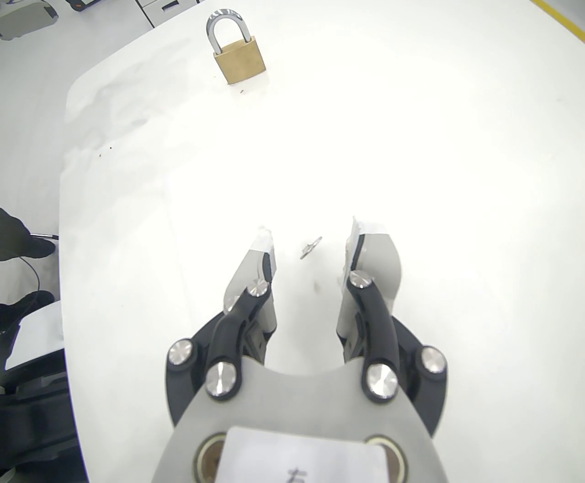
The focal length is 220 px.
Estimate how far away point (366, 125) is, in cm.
18.5
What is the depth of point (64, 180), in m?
0.253
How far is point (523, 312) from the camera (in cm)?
12.4
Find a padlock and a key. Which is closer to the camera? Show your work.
Padlock: at (238, 57), depth ~ 21.3 cm
Key: at (311, 246), depth ~ 16.2 cm
Depths: 16.2 < 21.3
Answer: key
